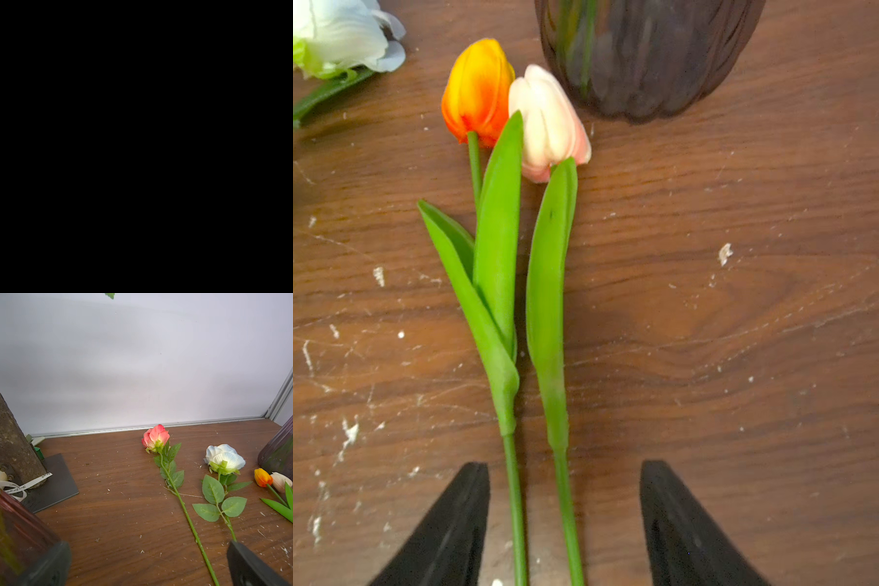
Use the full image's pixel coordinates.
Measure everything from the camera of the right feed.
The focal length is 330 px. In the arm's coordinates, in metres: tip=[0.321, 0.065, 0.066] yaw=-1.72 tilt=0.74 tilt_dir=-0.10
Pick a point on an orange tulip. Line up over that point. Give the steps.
Orange tulip: pixel (477, 92)
Going straight down, the gripper lands at: (566, 457)
Error right in the picture ≈ -0.042 m
Error up in the picture ≈ 0.156 m
Picture right, in the arm's axes = (cos(yaw), sin(yaw)) = (cos(-1.72), sin(-1.72)) = (-0.149, -0.989)
Picture up, in the arm's axes = (-sin(yaw), cos(yaw)) = (0.989, -0.149)
Move = error right × picture right + error up × picture up = -0.042 × (-0.149, -0.989) + 0.156 × (0.989, -0.149) = (0.161, 0.018) m
Goal = tip + move = (0.321, 0.065) + (0.161, 0.018) = (0.482, 0.083) m
Length of the move = √(0.161² + 0.018²) = 0.162 m
Lined up before moving (within 0.02 m)? 0.162 ≥ 0.02, so no
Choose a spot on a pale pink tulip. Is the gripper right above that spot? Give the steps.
Pale pink tulip: pixel (548, 120)
Going straight down, the gripper lands at: (566, 457)
Error right in the picture ≈ -0.007 m
Error up in the picture ≈ 0.134 m
Picture right, in the arm's axes = (cos(yaw), sin(yaw)) = (cos(-1.72), sin(-1.72)) = (-0.149, -0.989)
Picture up, in the arm's axes = (-sin(yaw), cos(yaw)) = (0.989, -0.149)
Move = error right × picture right + error up × picture up = -0.007 × (-0.149, -0.989) + 0.134 × (0.989, -0.149) = (0.134, -0.013) m
Goal = tip + move = (0.321, 0.065) + (0.134, -0.013) = (0.455, 0.052) m
Length of the move = √(0.134² + (-0.013)²) = 0.135 m
Lined up (within 0.02 m)? 0.135 ≥ 0.02, so no
